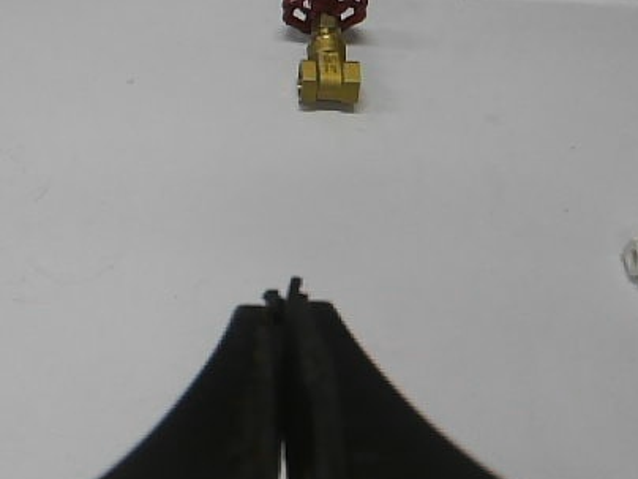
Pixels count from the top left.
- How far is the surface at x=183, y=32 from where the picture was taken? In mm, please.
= 470
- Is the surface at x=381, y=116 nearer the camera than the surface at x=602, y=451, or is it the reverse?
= surface at x=602, y=451
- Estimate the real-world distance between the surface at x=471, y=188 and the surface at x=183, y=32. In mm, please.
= 199
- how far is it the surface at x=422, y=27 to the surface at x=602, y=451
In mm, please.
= 275
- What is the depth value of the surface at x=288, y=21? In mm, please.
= 469
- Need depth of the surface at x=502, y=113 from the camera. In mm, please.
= 462
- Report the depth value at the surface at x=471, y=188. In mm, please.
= 427
